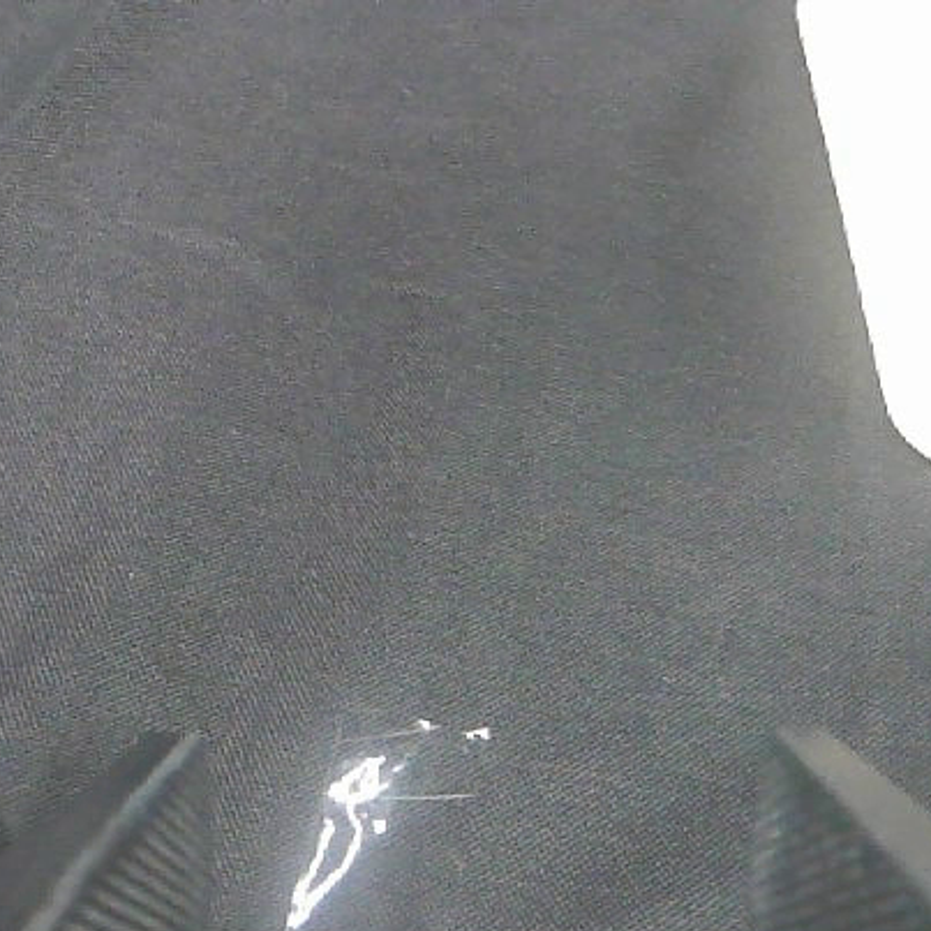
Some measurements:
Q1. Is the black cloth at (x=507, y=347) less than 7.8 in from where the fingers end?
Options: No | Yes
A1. No

